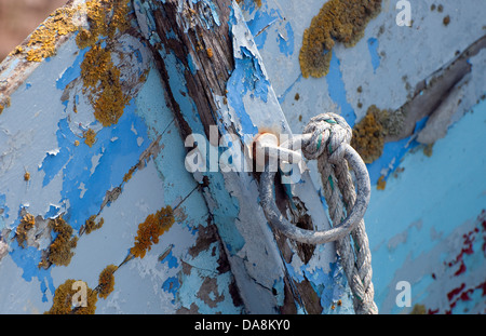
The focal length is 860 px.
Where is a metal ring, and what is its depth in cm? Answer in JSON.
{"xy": [324, 233], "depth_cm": 69.1}
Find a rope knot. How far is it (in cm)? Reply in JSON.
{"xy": [327, 137], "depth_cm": 71.7}
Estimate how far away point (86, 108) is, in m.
0.693
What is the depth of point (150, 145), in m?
0.739
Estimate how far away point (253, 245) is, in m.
0.760
